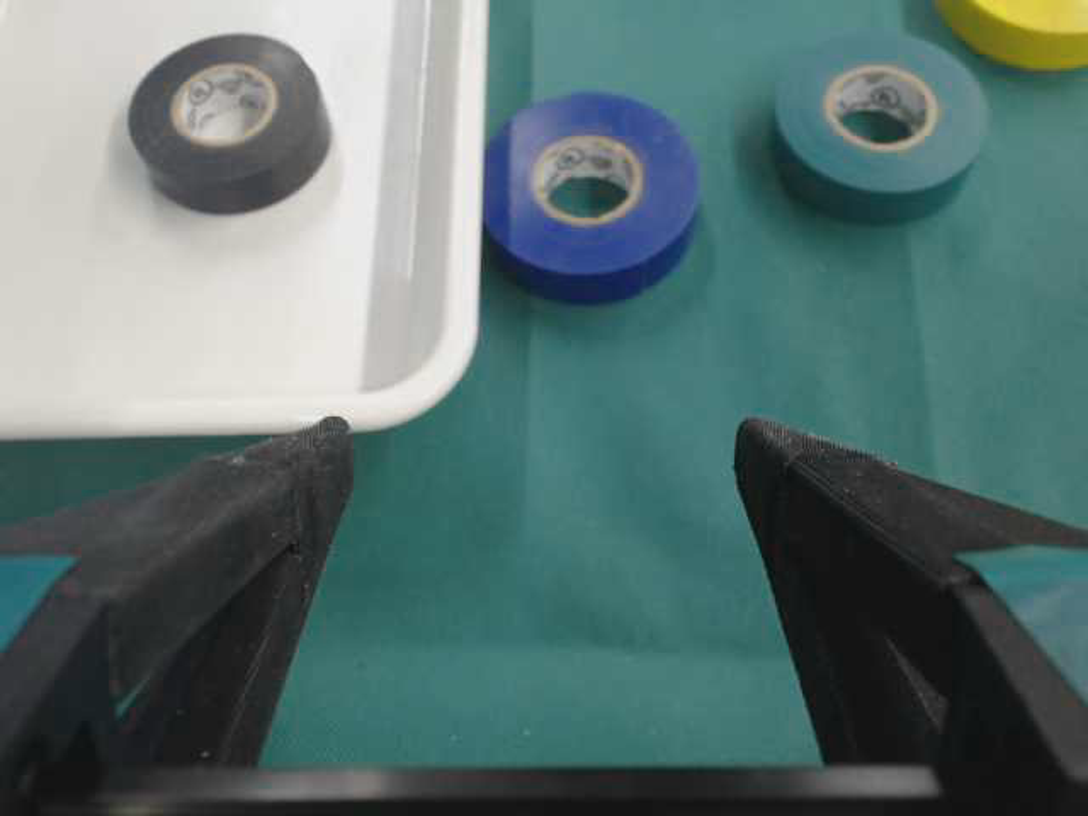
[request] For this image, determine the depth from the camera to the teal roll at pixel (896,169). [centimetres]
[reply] roughly 35.3 centimetres
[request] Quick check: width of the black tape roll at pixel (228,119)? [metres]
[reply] roughly 0.063 metres
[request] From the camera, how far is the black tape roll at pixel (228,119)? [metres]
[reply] roughly 0.395 metres
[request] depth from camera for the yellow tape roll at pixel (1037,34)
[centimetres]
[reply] roughly 37.8 centimetres
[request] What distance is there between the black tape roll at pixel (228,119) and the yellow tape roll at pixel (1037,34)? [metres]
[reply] roughly 0.290 metres
